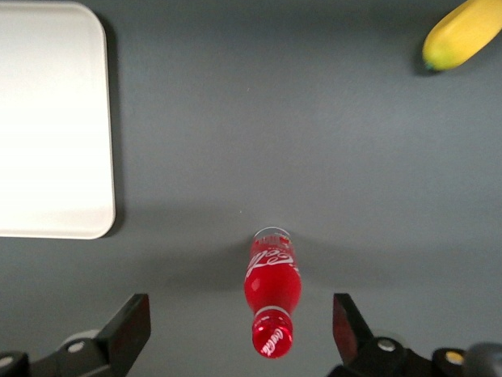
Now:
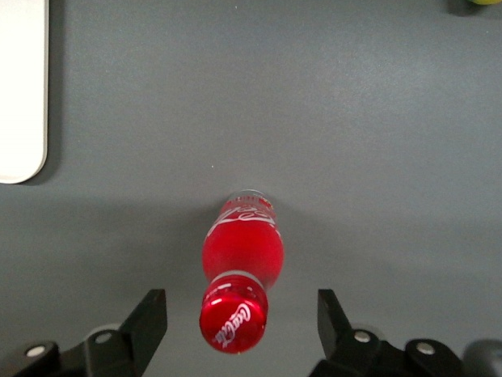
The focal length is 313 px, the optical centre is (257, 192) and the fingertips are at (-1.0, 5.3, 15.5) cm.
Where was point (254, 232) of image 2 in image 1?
[279, 274]
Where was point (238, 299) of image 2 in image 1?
[274, 326]
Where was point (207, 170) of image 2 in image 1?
[236, 215]
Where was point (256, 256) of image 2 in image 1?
[282, 292]
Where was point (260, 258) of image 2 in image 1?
[285, 293]
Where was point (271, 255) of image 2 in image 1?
[292, 289]
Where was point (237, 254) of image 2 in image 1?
[269, 293]
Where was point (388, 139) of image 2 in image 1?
[378, 178]
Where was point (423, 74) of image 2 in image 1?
[401, 125]
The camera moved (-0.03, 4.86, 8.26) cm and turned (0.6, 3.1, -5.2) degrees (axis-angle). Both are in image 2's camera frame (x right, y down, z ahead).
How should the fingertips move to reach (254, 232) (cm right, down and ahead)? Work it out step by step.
Match in image 1: (279, 274)
Lens distortion: small
With the camera's turn undone = (279, 274) rotated by (-0.6, -3.1, 5.2) degrees = (254, 278)
Shift in y = 278 − 232 = 46 px
Pixels from centre = 278 − 192 = 86 px
Depth = (focal length × move down − pixels from centre × move ahead) / shift = (313 × 4.86 − 86 × 8.26) / 46 = (1521.18 − 710.36) / 46 = 810.82 / 46 = 17.6 cm
Right of the camera = (x − centre x) × depth / focal length = (254 − 257) × 17.6 / 313 = -0.2 cm
Down from the camera = (y − centre y) × depth / focal length = (232 − 192) × 17.6 / 313 = 2.2 cm
From the fingertips = (right, down, depth) − fingertips = (-0.2, 2.2, 17.6) − (-1.0, 5.3, 15.5) = (0.8, -3.1, 2.1) cm
Between the fingers? no
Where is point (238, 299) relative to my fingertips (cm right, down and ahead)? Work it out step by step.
Match in image 1: (274, 326)
Lens distortion: small
With the camera's turn undone = (274, 326) rotated by (-0.6, -3.1, 5.2) degrees = (245, 330)
Shift in y = 330 − 299 = 31 px
Pixels from centre = 330 − 192 = 138 px
Depth = (focal length × move down − pixels from centre × move ahead) / shift = (313 × 4.86 − 138 × 8.26) / 31 = (1521.18 − 1139.88) / 31 = 381.3 / 31 = 12.3 cm
Right of the camera = (x − centre x) × depth / focal length = (238 − 257) × 12.3 / 313 = -0.7 cm
Down from the camera = (y − centre y) × depth / focal length = (299 − 192) × 12.3 / 313 = 4.2 cm
From the fingertips = (right, down, depth) − fingertips = (-0.7, 4.2, 12.3) − (-1.0, 5.3, 15.5) = (0.3, -1.1, -3.2) cm
Between the fingers? maybe
